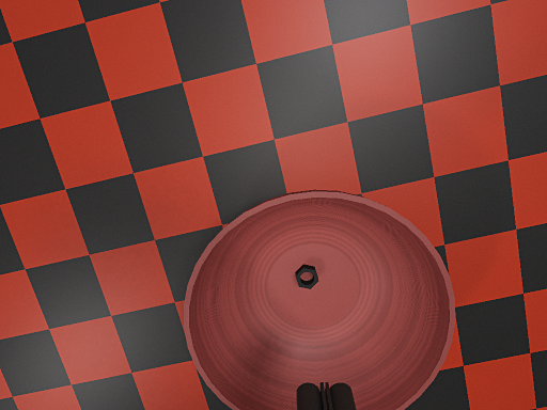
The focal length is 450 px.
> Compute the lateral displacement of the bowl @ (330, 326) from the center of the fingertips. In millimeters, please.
right: 17
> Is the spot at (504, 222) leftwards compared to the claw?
No
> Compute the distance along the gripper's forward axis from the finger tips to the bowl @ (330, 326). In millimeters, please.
114
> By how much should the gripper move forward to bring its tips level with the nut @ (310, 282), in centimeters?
11.1
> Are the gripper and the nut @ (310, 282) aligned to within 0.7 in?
Yes
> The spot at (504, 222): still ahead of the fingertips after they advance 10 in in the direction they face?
No
